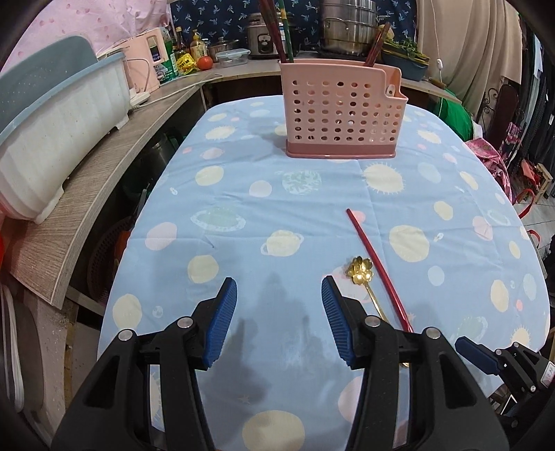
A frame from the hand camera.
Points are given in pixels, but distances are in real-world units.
The point at column 392, row 57 and the point at column 132, row 148 sit about 986 mm from each other.
The direct distance between the point at column 248, row 283 and the point at column 327, row 399 works out to 132 mm.
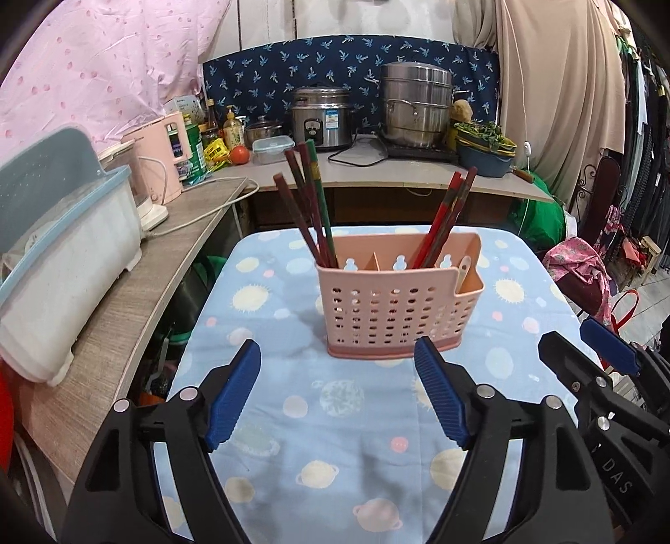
The point at column 515, row 162 and the point at column 332, row 259 sit about 1160 mm from each other.
The direct distance between the point at column 436, row 227 and the point at column 473, row 104 works out to 1101 mm.
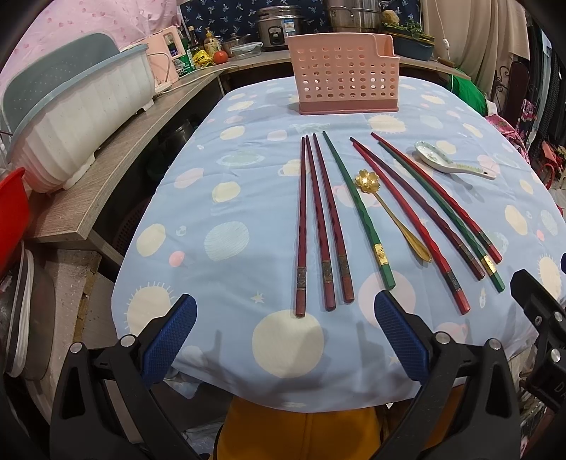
The point at column 195, row 349 and the point at column 363, row 206 sit about 197 mm from each other.
The direct distance between the point at column 152, row 230 and the point at column 294, row 43 works out to 336 mm.
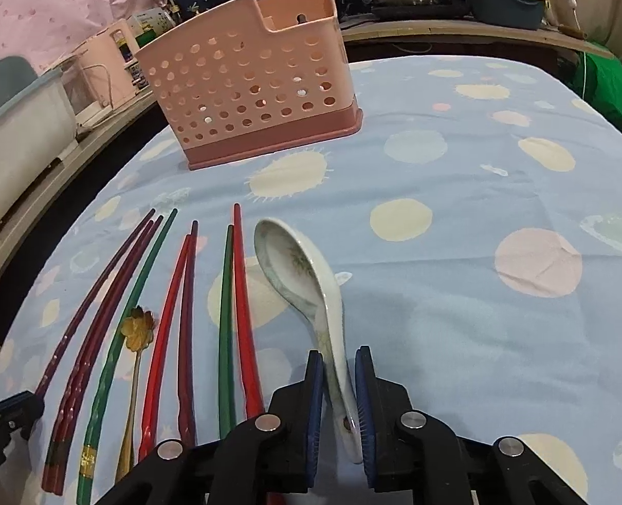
The point at column 317, row 259 and the point at column 171, row 421 sit about 107 mm from each other.
The direct distance between the point at column 342, row 282 and the point at column 132, row 231 works out to 220 mm.
